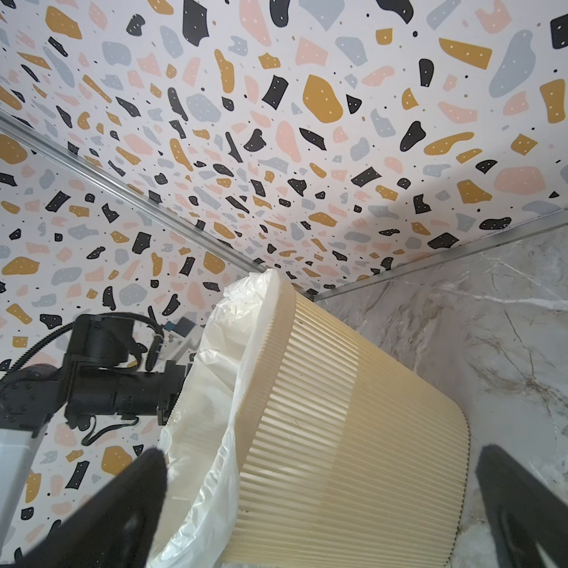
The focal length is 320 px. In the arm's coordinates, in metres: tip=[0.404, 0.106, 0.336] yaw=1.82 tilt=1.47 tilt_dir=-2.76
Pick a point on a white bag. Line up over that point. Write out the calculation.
White bag: pixel (198, 515)
Where the gripper would land: right of the image
Error right in the image ≈ -0.170 m
Error up in the image ≈ 0.040 m
Image right, in the arm's axes = (cos(yaw), sin(yaw)) = (cos(1.82), sin(1.82)) = (-0.247, 0.969)
Image up, in the arm's axes = (-sin(yaw), cos(yaw)) = (-0.969, -0.247)
Move = error right · image right + error up · image up = -0.170 · (-0.247, 0.969) + 0.040 · (-0.969, -0.247) = (0.003, -0.175) m
Target = tip + move = (0.404, 0.106) + (0.003, -0.175) = (0.407, -0.069) m
Length of the move = √(0.003² + (-0.175)²) = 0.175 m
Lined up before the move (within 0.02 m)? 0.175 ≥ 0.02, so no
